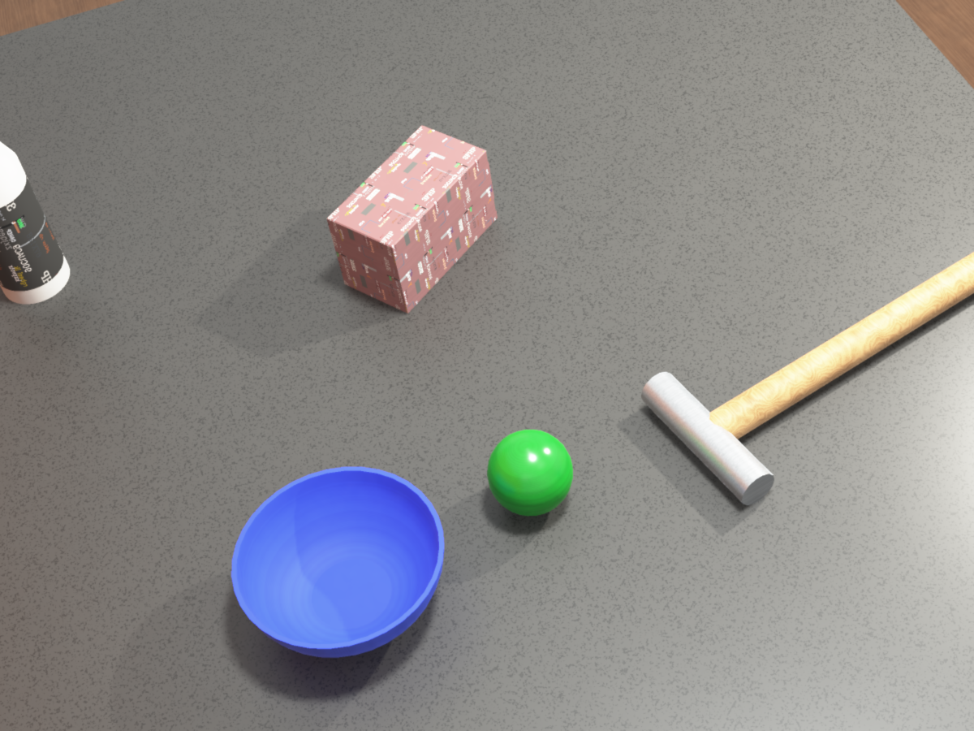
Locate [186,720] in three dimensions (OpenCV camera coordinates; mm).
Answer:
(-187, 221, 949)

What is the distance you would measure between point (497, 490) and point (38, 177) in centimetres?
56.0

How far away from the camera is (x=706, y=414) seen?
1.023m

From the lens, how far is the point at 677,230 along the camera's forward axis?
1173 millimetres

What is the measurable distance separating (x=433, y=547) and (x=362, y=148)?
0.435 m

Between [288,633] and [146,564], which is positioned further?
[146,564]

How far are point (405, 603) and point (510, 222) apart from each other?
354 millimetres

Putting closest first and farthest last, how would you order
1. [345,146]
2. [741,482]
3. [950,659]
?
[950,659] < [741,482] < [345,146]

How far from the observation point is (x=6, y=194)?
1130 mm

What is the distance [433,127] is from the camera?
128.8 cm

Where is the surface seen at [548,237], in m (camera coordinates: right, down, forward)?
(0.048, -0.099, 1.185)

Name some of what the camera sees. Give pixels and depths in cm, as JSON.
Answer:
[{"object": "hammer", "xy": [795, 382], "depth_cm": 103.3}, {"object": "bowl", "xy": [338, 561], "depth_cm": 100.7}]

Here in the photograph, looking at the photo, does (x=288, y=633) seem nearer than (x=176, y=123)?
Yes

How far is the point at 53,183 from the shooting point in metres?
1.300

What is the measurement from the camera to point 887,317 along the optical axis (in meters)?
1.058

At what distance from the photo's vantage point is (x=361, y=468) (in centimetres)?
99.6

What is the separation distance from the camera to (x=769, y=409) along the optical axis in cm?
102.7

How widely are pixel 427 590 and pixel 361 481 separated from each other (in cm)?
10.5
